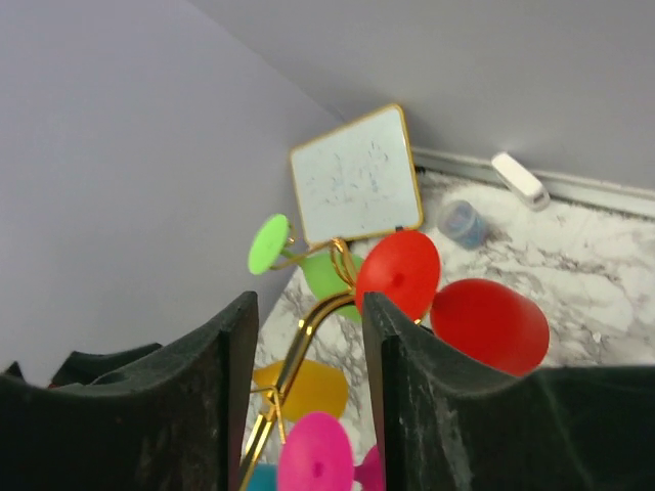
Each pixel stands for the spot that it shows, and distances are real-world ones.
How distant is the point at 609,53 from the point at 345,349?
1.802 feet

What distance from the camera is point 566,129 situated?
1.522 ft

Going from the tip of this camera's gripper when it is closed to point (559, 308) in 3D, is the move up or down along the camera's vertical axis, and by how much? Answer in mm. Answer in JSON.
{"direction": "down", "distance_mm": 56}

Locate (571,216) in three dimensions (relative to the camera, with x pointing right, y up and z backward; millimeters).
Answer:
(317, 41, -522)

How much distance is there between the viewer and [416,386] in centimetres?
7.3

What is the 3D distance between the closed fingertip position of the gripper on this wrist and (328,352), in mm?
615

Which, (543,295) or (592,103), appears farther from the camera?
(543,295)

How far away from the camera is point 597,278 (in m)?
0.47

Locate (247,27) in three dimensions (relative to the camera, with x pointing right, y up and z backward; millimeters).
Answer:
(-143, 384, -697)

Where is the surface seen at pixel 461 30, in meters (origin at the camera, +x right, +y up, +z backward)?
(0.135, 0.223, -0.409)

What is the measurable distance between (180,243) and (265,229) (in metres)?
0.40

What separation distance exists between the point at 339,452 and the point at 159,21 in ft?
2.41

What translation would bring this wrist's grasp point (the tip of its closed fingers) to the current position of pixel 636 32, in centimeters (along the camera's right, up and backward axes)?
(23.9, 18.1, -15.3)

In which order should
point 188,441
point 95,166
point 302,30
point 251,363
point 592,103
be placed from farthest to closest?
point 95,166 > point 302,30 > point 592,103 > point 251,363 > point 188,441

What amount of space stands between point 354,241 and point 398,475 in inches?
28.53

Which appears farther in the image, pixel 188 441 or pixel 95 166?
pixel 95 166

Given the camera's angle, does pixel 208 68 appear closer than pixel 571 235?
No

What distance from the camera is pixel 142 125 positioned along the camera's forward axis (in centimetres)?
71.9

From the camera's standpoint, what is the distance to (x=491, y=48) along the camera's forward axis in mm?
410

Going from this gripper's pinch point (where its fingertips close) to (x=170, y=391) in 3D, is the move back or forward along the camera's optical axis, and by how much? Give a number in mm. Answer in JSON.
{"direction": "back", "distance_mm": 83}

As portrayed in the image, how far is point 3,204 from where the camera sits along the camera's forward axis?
0.65m

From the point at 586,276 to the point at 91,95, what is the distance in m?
0.79

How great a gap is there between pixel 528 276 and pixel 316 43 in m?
0.46

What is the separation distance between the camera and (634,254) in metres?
0.45

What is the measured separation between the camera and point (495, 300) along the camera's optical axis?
0.34m

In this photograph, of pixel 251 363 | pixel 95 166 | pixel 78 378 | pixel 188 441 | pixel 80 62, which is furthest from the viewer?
pixel 95 166

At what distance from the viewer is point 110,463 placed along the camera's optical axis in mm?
53
